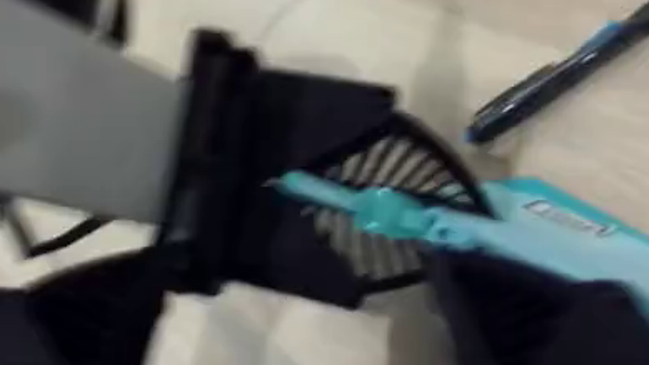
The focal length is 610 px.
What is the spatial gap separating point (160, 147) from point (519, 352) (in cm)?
12.8

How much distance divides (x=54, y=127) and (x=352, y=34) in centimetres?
27.5

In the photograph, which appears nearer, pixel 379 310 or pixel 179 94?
pixel 179 94

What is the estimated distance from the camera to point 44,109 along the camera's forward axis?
0.15 m

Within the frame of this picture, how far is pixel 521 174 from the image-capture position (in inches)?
12.71

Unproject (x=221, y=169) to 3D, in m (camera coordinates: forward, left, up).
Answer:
(0.212, 0.036, 0.005)

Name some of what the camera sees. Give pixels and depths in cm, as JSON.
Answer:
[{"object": "black pen", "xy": [604, 44], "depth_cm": 29.5}]

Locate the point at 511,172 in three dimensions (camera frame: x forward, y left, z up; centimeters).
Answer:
(32.6, -9.7, 0.5)

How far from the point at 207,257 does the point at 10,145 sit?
0.08 m

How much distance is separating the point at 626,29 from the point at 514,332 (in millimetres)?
208

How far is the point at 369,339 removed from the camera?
347 millimetres

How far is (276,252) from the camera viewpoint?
0.23m

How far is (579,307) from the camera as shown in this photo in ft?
0.46

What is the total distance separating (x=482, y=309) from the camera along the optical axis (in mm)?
148

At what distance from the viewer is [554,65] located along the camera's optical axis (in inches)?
12.06

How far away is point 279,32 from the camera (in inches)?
17.41

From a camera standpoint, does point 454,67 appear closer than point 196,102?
No

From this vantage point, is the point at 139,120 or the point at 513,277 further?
the point at 139,120
